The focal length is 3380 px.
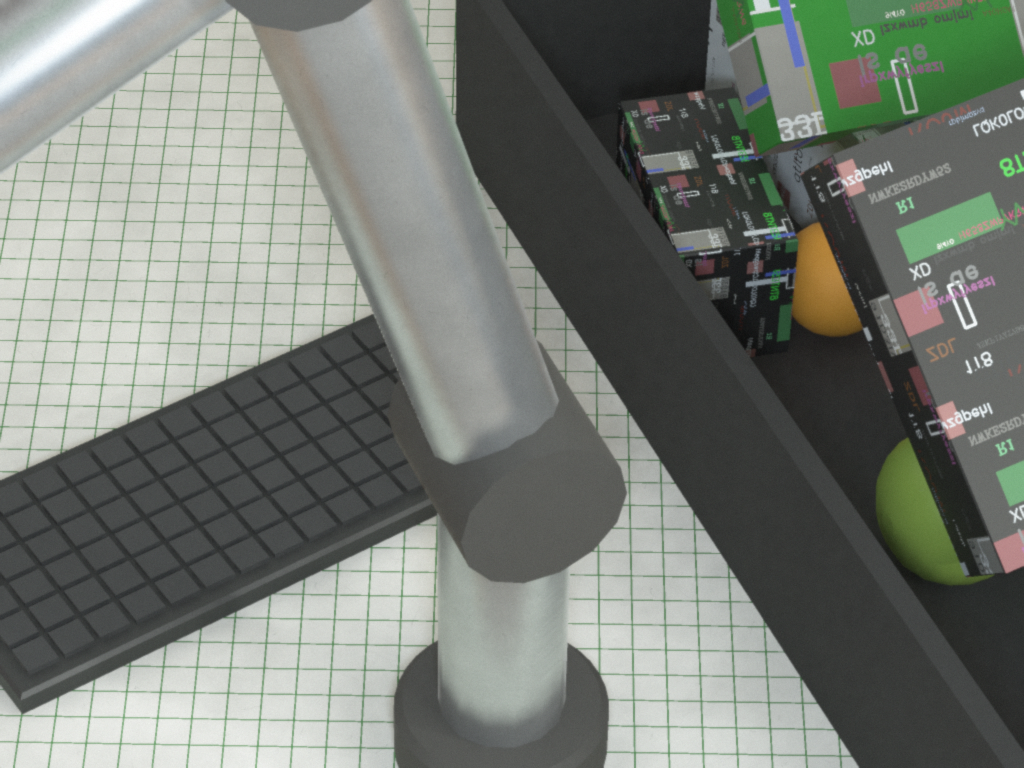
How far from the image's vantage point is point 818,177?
1.543 meters

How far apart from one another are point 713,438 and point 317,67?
1.506 ft

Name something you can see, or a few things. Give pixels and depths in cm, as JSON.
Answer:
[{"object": "keyboard", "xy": [199, 512], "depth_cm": 163.1}]

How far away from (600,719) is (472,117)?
1.386ft

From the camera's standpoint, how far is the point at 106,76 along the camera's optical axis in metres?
1.158

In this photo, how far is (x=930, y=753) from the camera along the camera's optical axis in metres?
1.461

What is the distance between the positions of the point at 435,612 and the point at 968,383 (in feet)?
0.921

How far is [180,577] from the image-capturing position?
1.600 metres

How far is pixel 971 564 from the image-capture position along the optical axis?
1.549 m

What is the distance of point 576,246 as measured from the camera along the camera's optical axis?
1.715 meters

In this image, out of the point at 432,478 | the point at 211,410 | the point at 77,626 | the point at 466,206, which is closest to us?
the point at 466,206

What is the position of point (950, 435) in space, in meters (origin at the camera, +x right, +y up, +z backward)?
(0.196, -0.023, -1.510)

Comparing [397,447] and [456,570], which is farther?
[397,447]

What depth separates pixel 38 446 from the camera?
168.5 centimetres

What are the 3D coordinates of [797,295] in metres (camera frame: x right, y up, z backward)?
(0.145, 0.045, -1.717)

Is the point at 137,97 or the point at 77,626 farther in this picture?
the point at 137,97

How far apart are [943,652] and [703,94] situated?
1.411 feet

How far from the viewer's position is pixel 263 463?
5.442ft
